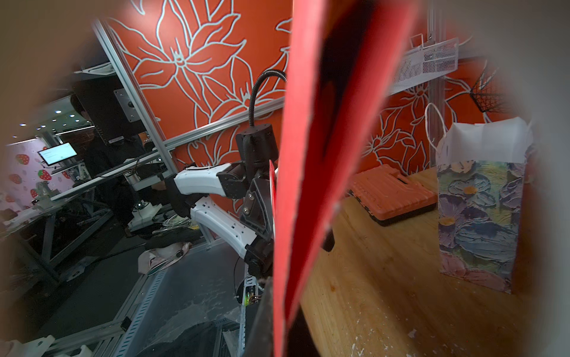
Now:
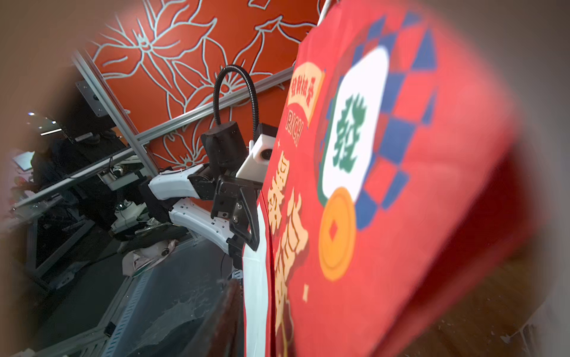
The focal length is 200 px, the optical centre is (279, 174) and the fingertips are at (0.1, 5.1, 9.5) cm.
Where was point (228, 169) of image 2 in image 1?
[259, 169]
